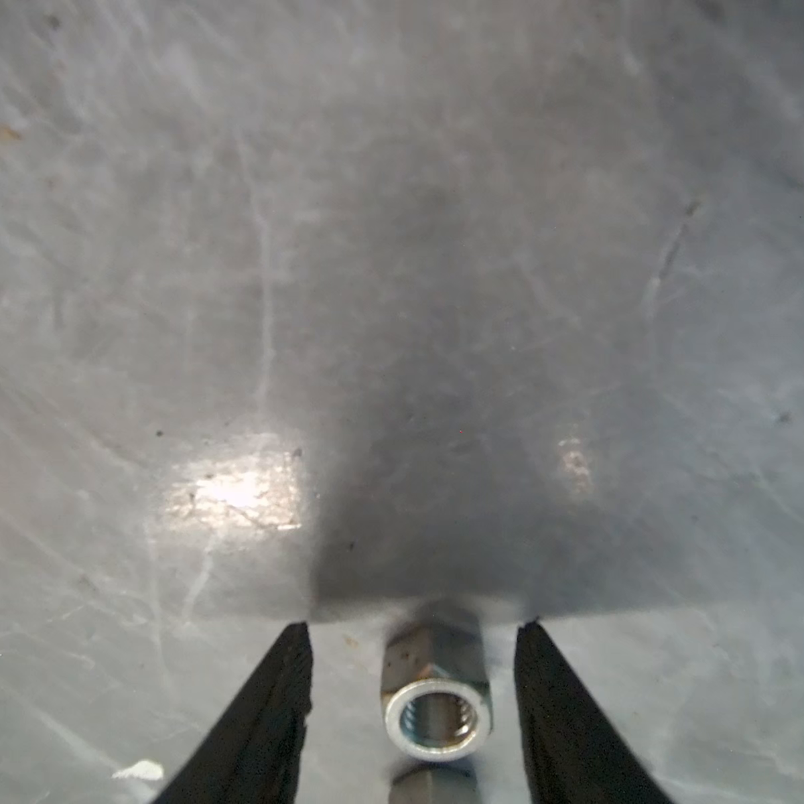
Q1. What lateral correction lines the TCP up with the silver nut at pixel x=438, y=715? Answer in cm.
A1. The lateral shift required before the jaws line up with the silver nut at pixel x=438, y=715 is 0.5 cm right.

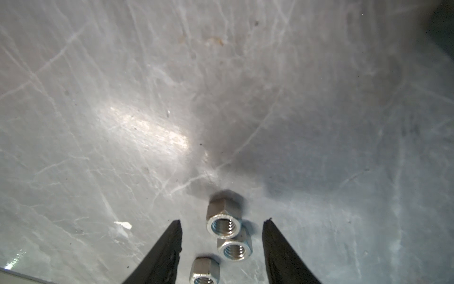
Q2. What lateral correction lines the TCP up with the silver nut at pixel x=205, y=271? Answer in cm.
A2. The lateral shift required before the jaws line up with the silver nut at pixel x=205, y=271 is 1.5 cm left.

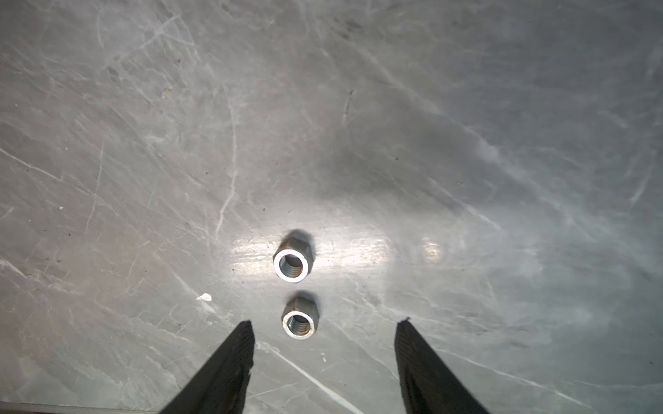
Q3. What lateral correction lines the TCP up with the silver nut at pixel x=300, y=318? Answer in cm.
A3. The lateral shift required before the jaws line up with the silver nut at pixel x=300, y=318 is 1.9 cm left.

